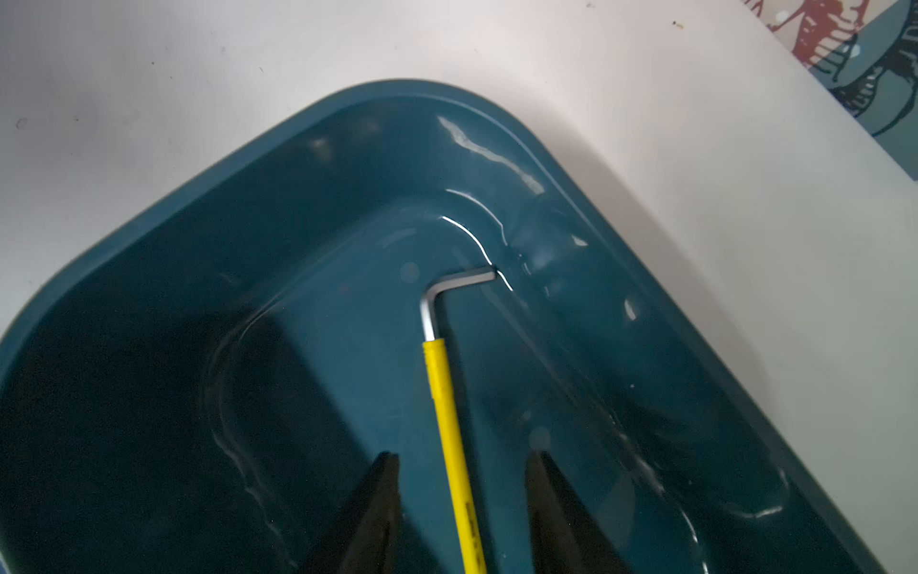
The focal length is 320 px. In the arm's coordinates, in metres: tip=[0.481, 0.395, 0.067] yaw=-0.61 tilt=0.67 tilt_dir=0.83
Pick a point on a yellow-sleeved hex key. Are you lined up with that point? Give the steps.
Yellow-sleeved hex key: pixel (442, 388)
Where the gripper would land if it went straight down: (452, 435)
Gap right in the image ≈ -0.004 m
Gap up in the image ≈ 0.018 m
Image right, in the arm's axes = (cos(yaw), sin(yaw)) = (cos(-0.61), sin(-0.61)) = (0.820, -0.573)
Image up, in the arm's axes = (-sin(yaw), cos(yaw)) = (0.573, 0.820)
Move = gap right × image right + gap up × image up = -0.004 × (0.820, -0.573) + 0.018 × (0.573, 0.820) = (0.007, 0.017) m
Target = tip + move = (0.481, 0.395) + (0.007, 0.017) = (0.488, 0.412) m
Distance to move = √(0.007² + 0.017²) = 0.018 m
Lined up (within 0.02 m)? 0.018 < 0.02, so yes
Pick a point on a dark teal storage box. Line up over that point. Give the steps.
Dark teal storage box: pixel (149, 248)
Where the gripper would land if it went straight down: (452, 435)
Gap right in the image ≈ -0.087 m
Gap up in the image ≈ 0.056 m
Image right, in the arm's axes = (cos(yaw), sin(yaw)) = (cos(-0.61), sin(-0.61)) = (0.820, -0.573)
Image up, in the arm's axes = (-sin(yaw), cos(yaw)) = (0.573, 0.820)
Move = gap right × image right + gap up × image up = -0.087 × (0.820, -0.573) + 0.056 × (0.573, 0.820) = (-0.039, 0.096) m
Target = tip + move = (0.481, 0.395) + (-0.039, 0.096) = (0.442, 0.491) m
Distance to move = √((-0.039)² + 0.096²) = 0.104 m
Lined up before moving (within 0.02 m)? 0.104 ≥ 0.02, so no
